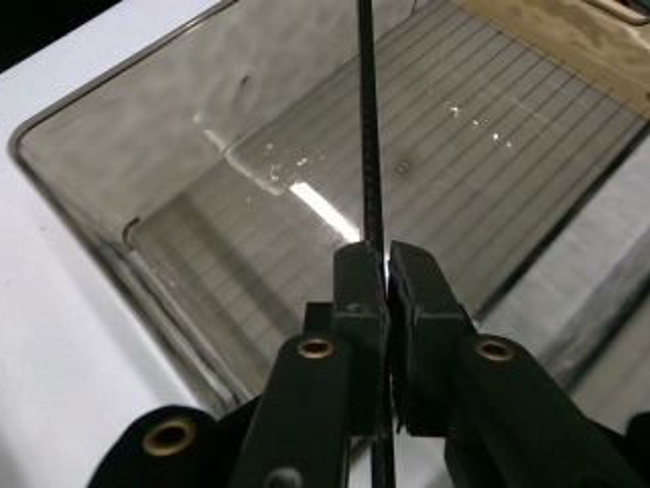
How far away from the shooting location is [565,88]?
23.8 centimetres

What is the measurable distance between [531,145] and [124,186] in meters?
0.201

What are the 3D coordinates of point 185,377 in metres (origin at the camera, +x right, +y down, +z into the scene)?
(-0.061, 0.058, 0.195)

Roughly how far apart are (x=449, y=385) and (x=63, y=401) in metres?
0.188

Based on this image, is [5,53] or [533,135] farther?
[5,53]

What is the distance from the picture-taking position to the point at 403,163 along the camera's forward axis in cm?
22.7

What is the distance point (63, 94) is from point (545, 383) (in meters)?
0.304

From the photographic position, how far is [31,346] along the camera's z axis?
20.7 cm

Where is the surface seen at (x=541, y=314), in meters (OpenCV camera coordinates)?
(0.094, 0.030, 0.189)

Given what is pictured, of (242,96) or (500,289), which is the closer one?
(500,289)

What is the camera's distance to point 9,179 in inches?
9.74

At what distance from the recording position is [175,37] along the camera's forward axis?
6.85 inches

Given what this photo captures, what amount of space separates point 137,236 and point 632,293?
0.763ft

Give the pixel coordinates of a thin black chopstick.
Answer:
(368, 123)

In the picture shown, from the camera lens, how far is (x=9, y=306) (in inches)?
8.52

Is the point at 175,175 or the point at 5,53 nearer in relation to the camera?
the point at 175,175

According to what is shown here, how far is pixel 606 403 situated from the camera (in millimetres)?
172

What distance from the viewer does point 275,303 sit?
0.666 ft
